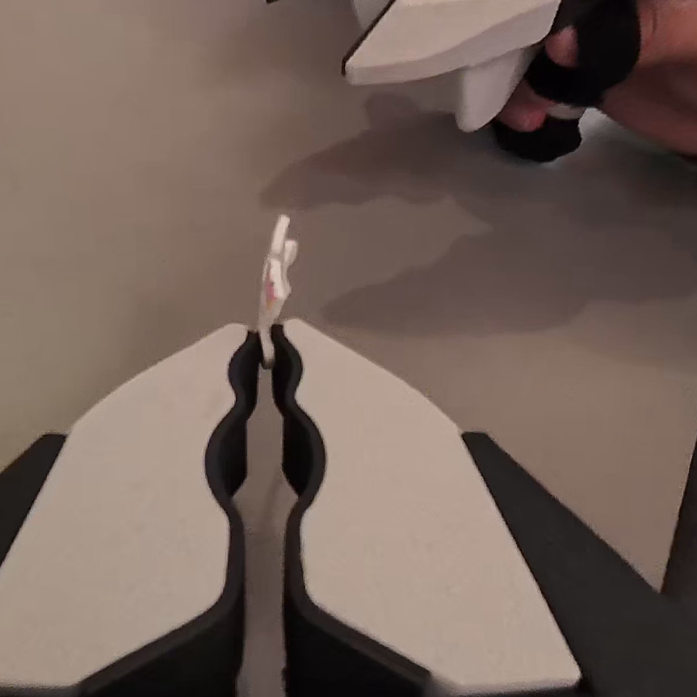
For this image, determine the depth of the surface at column 108, row 245. Reply in plain English.
Answer:
The camera sees the surface at column 108, row 245 at a depth of 220 mm.
i need the depth for the surface at column 459, row 494
Reply in plain English.
Answer:
From where the picture was taken, the surface at column 459, row 494 is about 86 mm away.
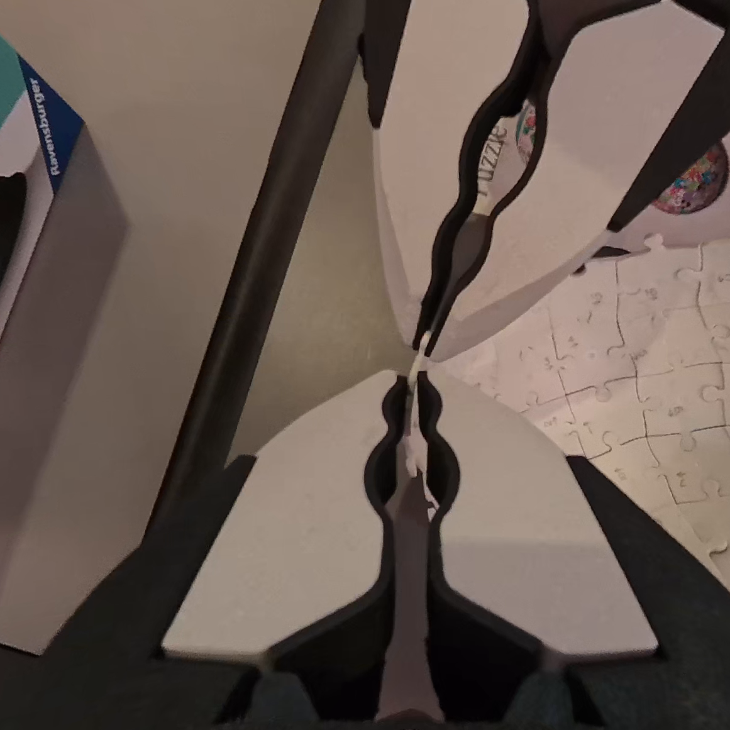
For this image, determine the depth of the surface at column 102, row 113. Reply in plain English.
Answer:
The camera sees the surface at column 102, row 113 at a depth of 257 mm.
i need the depth for the surface at column 653, row 595
Reply in plain English.
Answer:
From where the picture was taken, the surface at column 653, row 595 is about 62 mm away.
